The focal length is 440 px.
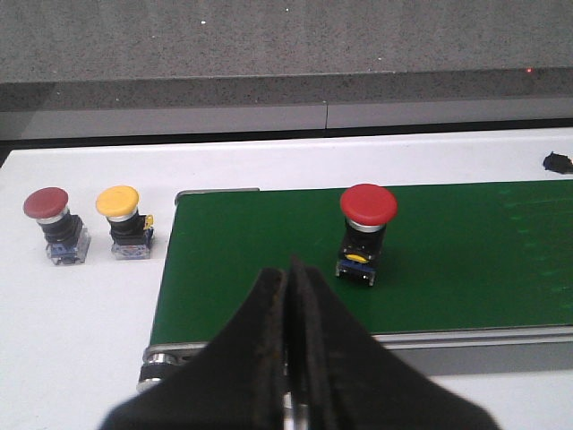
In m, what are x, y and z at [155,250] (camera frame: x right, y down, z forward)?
(-0.136, 0.055, 0.455)

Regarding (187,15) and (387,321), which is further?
(187,15)

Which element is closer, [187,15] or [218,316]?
[218,316]

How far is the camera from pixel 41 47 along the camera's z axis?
1.885 ft

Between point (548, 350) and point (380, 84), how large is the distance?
1.073 feet

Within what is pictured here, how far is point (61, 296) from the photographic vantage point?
16.38 inches

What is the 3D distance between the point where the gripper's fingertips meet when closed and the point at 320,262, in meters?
0.246

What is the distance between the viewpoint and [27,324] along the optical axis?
396 mm

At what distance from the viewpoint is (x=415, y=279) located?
1.135ft

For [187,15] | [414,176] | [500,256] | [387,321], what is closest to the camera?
[387,321]

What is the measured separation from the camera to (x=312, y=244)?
1.225ft

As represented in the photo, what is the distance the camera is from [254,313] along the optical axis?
0.281 ft

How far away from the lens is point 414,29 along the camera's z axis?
601 millimetres

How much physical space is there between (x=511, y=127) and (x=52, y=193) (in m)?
0.554

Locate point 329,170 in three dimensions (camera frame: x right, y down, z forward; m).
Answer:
(0.052, -0.032, 0.539)

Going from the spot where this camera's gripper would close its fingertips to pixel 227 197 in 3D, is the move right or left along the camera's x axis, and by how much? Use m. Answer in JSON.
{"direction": "left", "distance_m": 0.055}

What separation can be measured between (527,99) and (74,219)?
0.545m

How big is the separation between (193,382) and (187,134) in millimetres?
547

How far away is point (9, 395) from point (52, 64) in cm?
37.6

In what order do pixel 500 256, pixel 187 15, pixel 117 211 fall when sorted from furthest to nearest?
pixel 187 15 > pixel 117 211 > pixel 500 256

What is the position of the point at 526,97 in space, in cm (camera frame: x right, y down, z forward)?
(30.0, -12.5, 55.8)

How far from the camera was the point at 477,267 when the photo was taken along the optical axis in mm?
353

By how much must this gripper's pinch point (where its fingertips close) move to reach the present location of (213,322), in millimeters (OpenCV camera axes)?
(-53, 58, 205)

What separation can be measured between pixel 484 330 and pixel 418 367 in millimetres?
65

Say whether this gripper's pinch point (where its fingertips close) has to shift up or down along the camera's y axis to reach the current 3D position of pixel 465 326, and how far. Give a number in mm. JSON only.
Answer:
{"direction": "down", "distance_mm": 60}

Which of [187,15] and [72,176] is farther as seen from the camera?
[187,15]

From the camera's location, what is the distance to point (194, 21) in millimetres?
626
